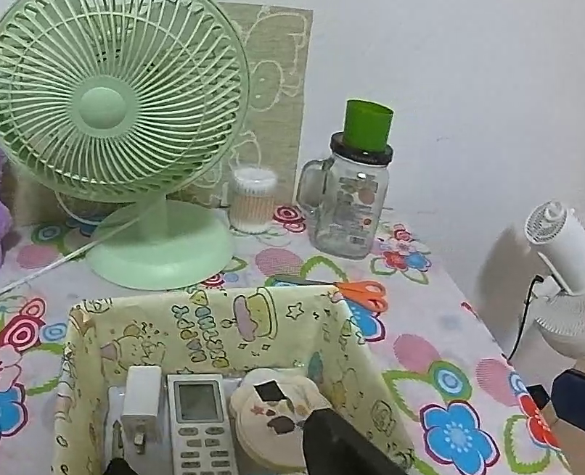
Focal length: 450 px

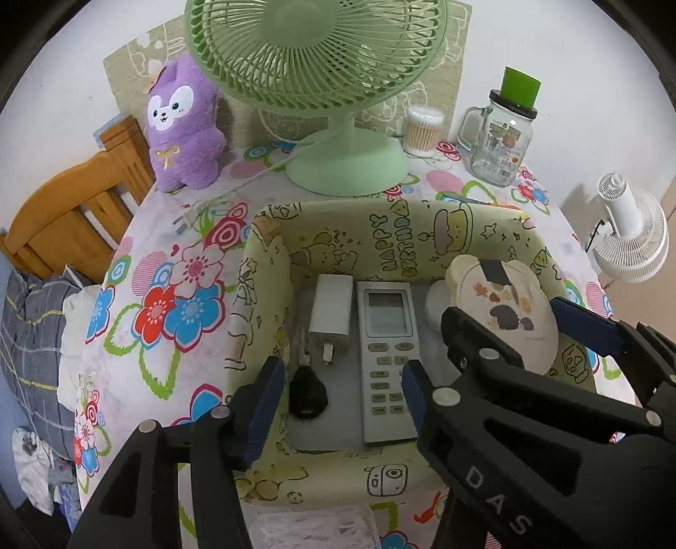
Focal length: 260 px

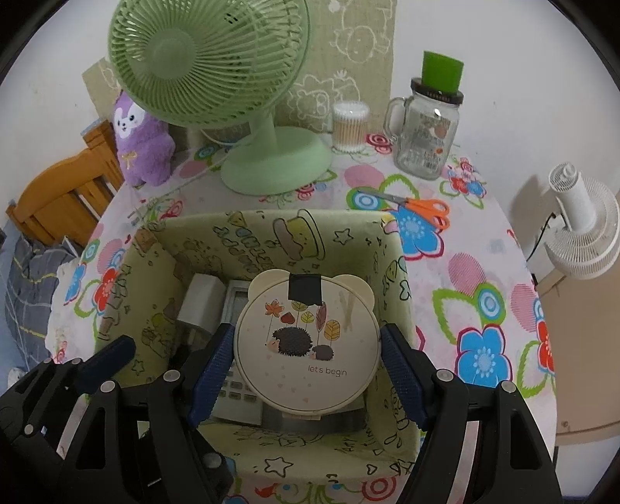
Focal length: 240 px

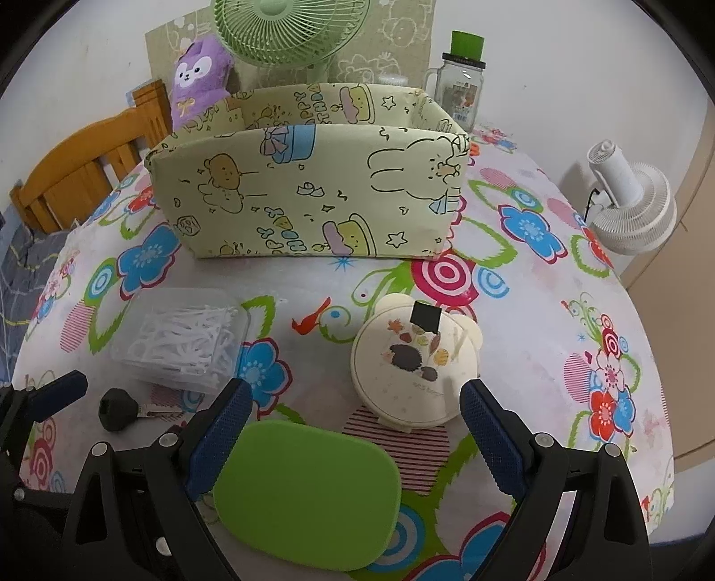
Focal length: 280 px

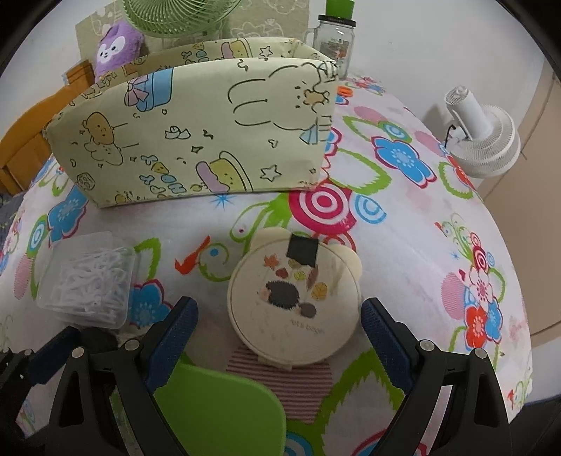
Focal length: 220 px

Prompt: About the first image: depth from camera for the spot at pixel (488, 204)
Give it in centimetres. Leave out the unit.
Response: 78.5

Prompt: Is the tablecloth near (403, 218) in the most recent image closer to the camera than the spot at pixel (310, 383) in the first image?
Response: yes

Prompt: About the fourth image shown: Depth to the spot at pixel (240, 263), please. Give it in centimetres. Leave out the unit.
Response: 19.2

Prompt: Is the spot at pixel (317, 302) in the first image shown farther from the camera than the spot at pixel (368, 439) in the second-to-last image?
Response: yes

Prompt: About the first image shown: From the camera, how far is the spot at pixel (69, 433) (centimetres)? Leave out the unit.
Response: 19.5

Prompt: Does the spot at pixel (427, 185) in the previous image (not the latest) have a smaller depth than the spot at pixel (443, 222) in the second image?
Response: yes

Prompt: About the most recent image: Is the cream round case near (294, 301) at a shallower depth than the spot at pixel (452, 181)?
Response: yes

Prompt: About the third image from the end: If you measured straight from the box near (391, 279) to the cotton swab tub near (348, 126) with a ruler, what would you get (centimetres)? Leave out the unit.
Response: 27.8

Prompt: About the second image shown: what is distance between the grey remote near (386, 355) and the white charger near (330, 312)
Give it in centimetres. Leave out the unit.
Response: 4.9

